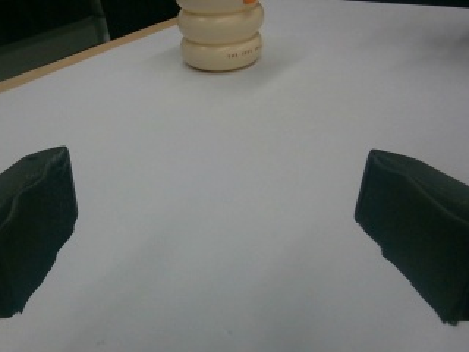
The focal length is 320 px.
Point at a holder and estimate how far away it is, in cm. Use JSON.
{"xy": [220, 35], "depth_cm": 35.4}
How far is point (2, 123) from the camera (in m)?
0.340
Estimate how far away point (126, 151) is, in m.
0.278
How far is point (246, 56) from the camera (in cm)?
37.4
